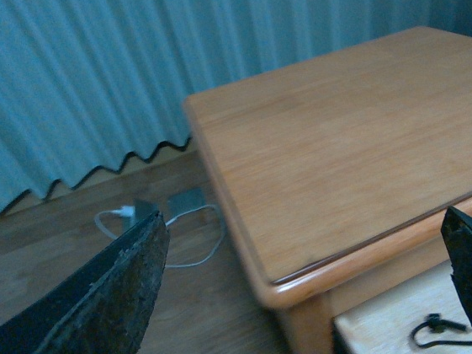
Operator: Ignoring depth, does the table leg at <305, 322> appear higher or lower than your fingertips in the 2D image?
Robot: Lower
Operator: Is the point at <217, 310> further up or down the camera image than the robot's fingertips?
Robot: Down
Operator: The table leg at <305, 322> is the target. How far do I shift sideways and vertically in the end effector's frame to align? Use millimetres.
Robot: Right by 24mm, down by 210mm
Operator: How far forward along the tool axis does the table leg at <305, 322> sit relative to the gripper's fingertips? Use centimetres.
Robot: Approximately 11cm
